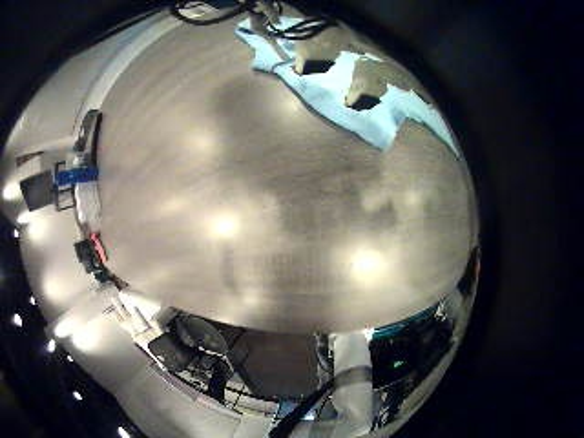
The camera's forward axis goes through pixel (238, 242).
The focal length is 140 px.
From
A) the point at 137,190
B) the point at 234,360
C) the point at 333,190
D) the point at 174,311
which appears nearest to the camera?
the point at 333,190

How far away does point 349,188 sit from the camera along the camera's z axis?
0.416ft

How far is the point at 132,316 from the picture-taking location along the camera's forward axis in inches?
72.34

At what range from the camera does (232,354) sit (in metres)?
1.838

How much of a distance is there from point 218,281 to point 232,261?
6.2 centimetres

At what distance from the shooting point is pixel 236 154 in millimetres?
169

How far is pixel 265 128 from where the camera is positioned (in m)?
0.142

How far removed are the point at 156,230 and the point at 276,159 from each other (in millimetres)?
294

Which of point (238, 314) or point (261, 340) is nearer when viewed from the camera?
point (238, 314)

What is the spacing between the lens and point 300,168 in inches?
5.69

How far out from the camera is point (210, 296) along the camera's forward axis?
285mm

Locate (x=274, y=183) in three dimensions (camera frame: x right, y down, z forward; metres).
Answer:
(0.047, -0.076, 0.163)

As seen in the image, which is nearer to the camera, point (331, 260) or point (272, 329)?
point (331, 260)

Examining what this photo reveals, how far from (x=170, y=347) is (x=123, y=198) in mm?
1284

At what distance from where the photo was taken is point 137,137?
0.238 metres

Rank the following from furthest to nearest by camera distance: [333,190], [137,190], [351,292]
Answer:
[137,190]
[351,292]
[333,190]

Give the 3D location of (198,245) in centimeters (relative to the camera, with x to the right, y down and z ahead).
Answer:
(-7.5, 0.5, 25.1)

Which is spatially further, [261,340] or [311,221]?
[261,340]

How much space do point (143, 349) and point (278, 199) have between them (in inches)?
176.16

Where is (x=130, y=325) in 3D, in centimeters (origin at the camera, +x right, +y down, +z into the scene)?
(-192.4, 149.2, 179.5)

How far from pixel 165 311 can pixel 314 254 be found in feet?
4.928

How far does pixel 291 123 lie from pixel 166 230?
0.294 metres

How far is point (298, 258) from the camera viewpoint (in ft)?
0.594
